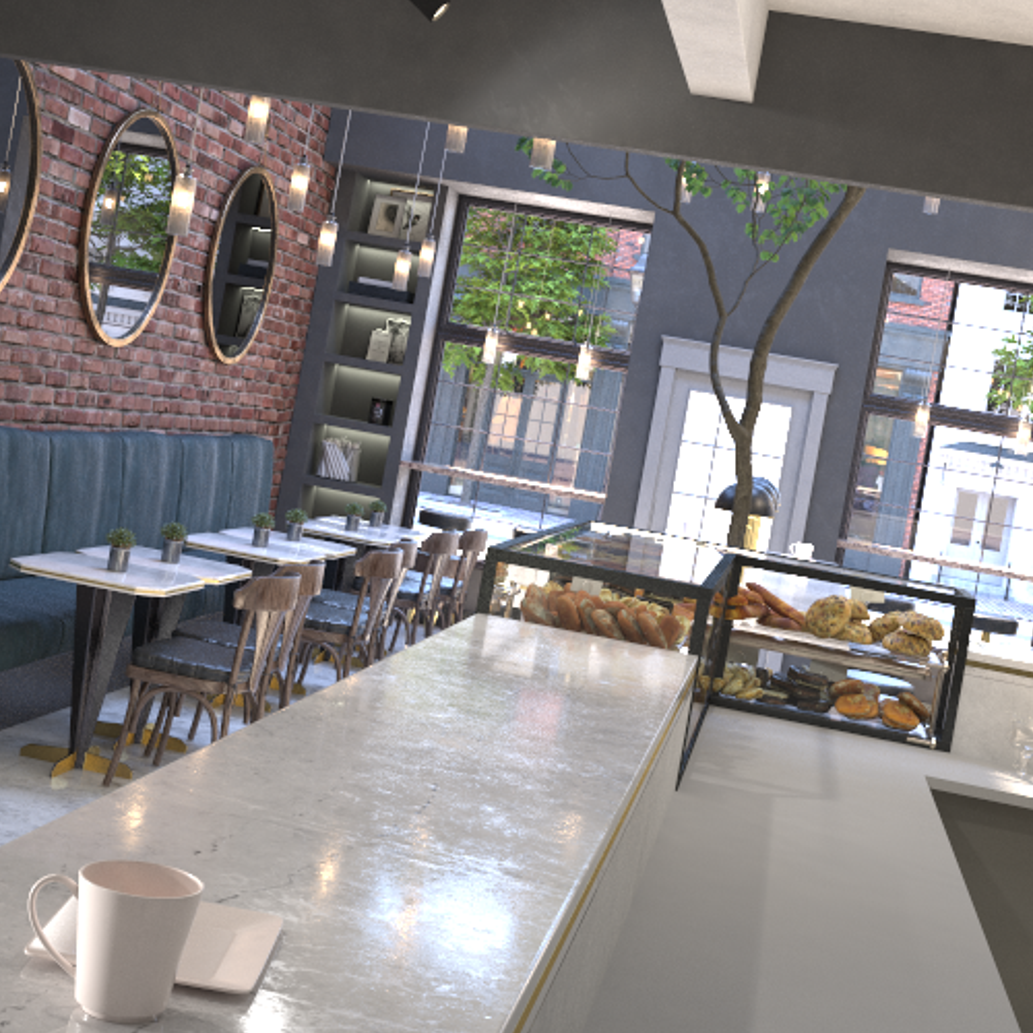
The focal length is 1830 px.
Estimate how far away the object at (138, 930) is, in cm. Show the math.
Endpoints: (27, 918), (281, 919)
Actual size: about 19.6 cm
Apparent size = sqrt((281 - 27)^2 + (919 - 918)^2) = 254 px
Depth = focal length * actual size / apparent size = 1830 * 19.6 / 254 = 141.2 cm
